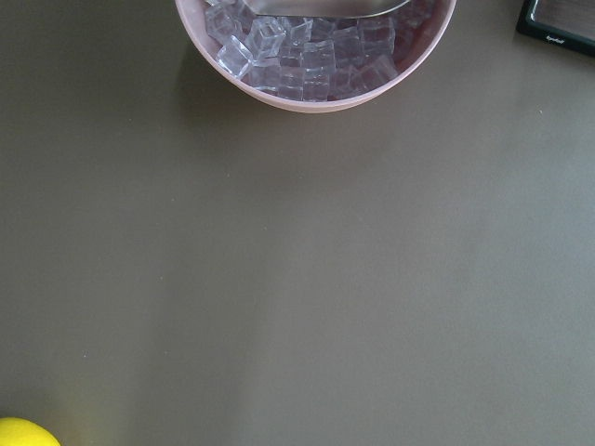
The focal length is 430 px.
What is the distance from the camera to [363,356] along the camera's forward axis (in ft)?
1.227

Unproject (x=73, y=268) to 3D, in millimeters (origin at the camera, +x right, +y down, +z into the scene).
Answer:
(-199, 41, 381)

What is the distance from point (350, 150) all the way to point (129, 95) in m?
0.207

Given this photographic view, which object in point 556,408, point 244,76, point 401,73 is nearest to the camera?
point 401,73

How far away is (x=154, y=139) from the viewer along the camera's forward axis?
1.272 feet

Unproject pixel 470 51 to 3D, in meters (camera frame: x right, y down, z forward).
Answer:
(0.157, -0.155, 0.390)

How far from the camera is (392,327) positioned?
0.375 meters

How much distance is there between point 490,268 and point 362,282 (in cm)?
11.3

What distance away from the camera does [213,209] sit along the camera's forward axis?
0.383 metres

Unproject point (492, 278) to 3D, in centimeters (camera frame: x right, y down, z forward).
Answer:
(17.0, 5.0, 37.7)

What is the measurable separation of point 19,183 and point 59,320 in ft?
0.419

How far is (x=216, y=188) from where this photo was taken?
384 mm

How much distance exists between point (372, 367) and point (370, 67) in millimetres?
248

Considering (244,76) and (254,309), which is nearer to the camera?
(244,76)

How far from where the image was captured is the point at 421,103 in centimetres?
38.8

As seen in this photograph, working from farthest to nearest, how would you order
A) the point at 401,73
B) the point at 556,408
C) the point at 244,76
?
the point at 556,408
the point at 244,76
the point at 401,73

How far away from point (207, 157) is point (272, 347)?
0.179m

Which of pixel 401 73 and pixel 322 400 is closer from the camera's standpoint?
pixel 401 73

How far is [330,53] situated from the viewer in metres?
0.333

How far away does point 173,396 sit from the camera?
373 mm

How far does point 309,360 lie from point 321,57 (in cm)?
25.3

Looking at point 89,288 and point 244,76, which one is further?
point 89,288

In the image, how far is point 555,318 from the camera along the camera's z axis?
375 millimetres
